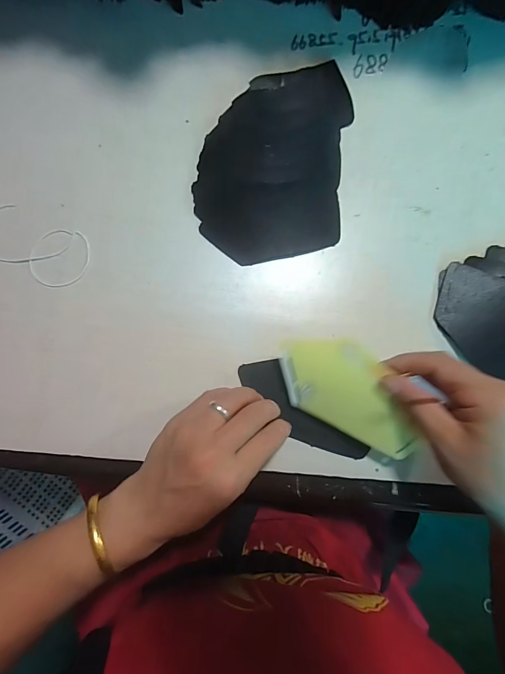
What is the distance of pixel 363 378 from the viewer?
0.887 ft

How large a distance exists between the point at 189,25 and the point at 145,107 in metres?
0.10

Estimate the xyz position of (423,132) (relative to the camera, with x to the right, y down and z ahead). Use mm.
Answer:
(173, -207, 340)

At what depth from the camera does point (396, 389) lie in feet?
0.82

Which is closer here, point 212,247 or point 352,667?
point 352,667

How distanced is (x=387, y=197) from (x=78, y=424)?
0.37 metres

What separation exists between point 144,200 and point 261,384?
0.21m

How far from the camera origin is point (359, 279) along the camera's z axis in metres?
0.32

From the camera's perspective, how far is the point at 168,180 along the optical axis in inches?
12.98

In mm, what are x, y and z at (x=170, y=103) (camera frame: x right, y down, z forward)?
(-84, -237, 340)

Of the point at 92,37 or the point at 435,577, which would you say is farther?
the point at 435,577

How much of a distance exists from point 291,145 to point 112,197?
180 millimetres

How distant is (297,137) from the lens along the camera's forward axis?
0.32 meters

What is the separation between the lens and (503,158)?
1.102ft

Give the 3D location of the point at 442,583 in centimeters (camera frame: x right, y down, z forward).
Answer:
(23.0, 29.9, 40.6)

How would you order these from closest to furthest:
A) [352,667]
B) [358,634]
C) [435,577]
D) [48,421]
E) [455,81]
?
1. [352,667]
2. [358,634]
3. [48,421]
4. [455,81]
5. [435,577]

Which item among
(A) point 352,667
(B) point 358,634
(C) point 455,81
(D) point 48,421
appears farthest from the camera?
(C) point 455,81

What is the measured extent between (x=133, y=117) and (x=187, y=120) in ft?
0.18

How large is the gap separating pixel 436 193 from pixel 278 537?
0.38 meters

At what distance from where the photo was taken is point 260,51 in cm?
34.8

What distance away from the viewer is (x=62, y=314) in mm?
315

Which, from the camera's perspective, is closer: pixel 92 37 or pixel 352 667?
pixel 352 667

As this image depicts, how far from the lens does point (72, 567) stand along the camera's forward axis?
0.804ft
